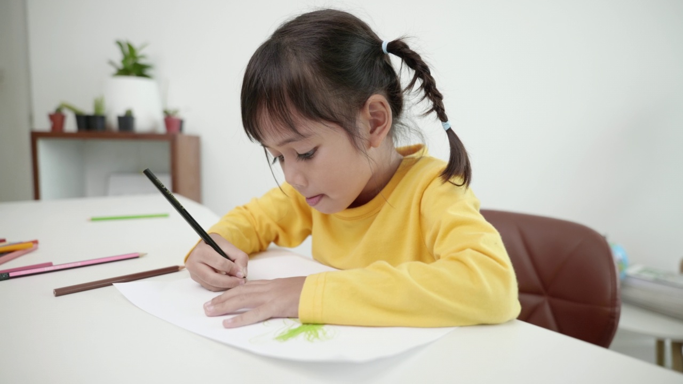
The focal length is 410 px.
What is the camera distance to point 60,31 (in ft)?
6.34

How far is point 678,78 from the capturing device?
169 cm

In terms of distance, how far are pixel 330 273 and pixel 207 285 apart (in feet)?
0.64

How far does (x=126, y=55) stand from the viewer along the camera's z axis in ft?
6.03

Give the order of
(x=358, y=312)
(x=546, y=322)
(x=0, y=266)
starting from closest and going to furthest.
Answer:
(x=358, y=312) < (x=0, y=266) < (x=546, y=322)

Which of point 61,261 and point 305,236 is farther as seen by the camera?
point 305,236

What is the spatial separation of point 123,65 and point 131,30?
0.23 m

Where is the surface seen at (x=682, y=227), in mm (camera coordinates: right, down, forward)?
(1438, 150, 1742)

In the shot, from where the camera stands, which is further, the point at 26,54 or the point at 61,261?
the point at 26,54

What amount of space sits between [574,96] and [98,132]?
6.65 feet

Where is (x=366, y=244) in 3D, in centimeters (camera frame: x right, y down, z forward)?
(4, 9, 72)

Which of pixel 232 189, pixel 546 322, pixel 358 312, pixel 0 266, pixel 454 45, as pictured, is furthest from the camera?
pixel 232 189

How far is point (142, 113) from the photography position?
1.85 metres

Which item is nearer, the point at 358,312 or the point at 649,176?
the point at 358,312

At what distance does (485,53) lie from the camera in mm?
1737

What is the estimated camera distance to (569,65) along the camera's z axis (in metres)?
1.75

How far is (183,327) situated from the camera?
43 cm

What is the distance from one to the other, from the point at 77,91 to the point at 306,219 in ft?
5.66

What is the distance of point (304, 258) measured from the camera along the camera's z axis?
69 centimetres

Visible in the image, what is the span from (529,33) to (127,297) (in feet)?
5.86

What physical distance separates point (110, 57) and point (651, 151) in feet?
8.15

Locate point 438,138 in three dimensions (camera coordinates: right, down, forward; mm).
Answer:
(398, -220, 1699)

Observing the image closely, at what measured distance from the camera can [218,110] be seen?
2008 millimetres
